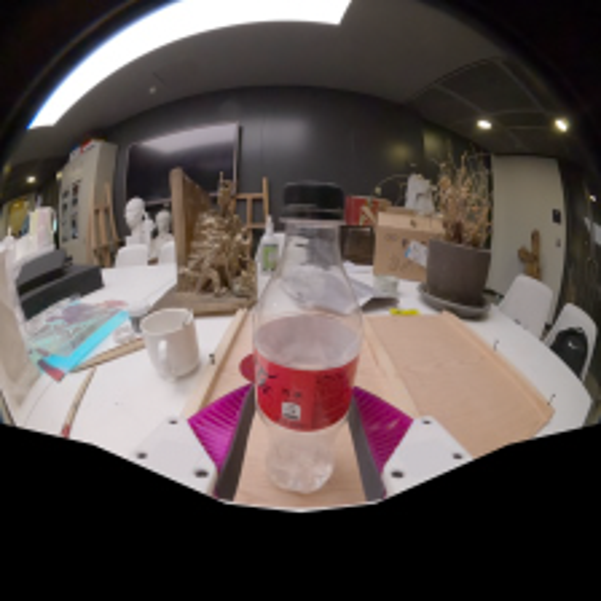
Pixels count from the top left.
### Please identify which of pixel (427, 138) and the potted dry plant at (460, 256) is nearest the camera.
a: the potted dry plant at (460, 256)
b: pixel (427, 138)
a

### What's the camera's distance to the white cup at (170, 342)?
a: 13.0cm
b: 62.0cm
c: 135.5cm
d: 28.4cm
d

### I want the one farther from the camera, pixel (347, 317) or pixel (446, 406).
a: pixel (446, 406)
b: pixel (347, 317)
a

### How much distance separates the camera from pixel (162, 189)?
a: 104.8cm
b: 207.3cm
c: 53.0cm
b

### What's the distance to pixel (476, 234) from the camera position?
a: 77.8cm
b: 37.2cm
c: 53.8cm
c

### Determine whether pixel (277, 156) or pixel (427, 430) is closer to the camera.
a: pixel (277, 156)
b: pixel (427, 430)
b

